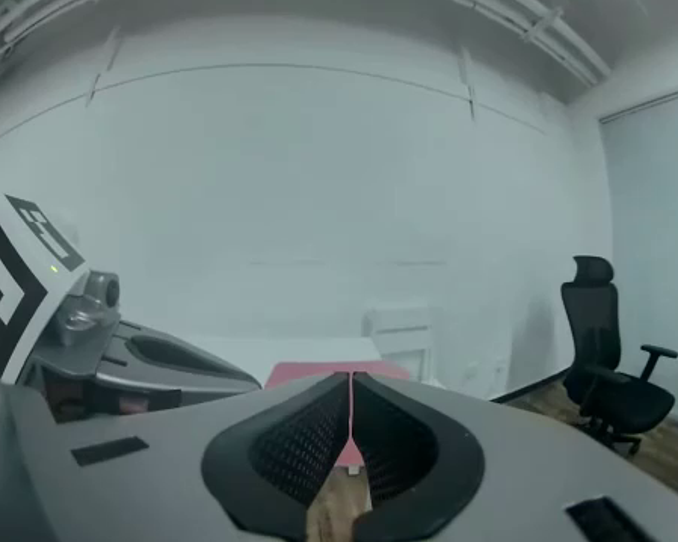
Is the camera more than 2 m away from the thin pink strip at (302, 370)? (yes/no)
no
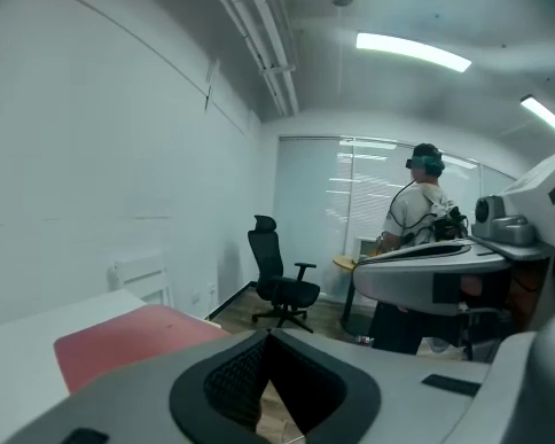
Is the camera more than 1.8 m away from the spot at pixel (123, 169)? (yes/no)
no
